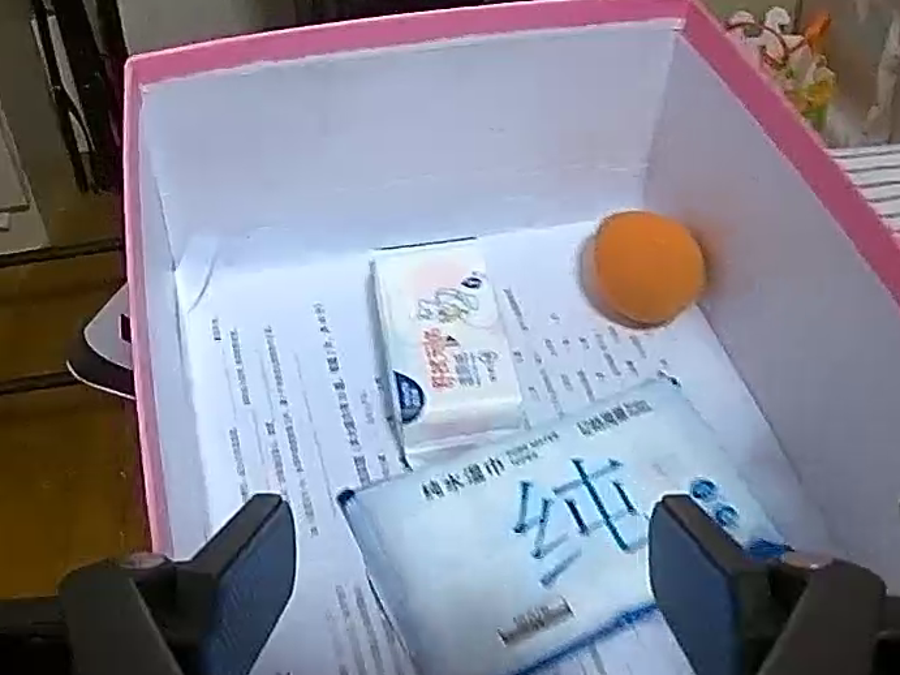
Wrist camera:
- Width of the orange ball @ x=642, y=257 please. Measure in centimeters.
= 4.6
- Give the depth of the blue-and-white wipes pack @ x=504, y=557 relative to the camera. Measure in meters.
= 0.283
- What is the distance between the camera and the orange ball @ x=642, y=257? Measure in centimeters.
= 35.4
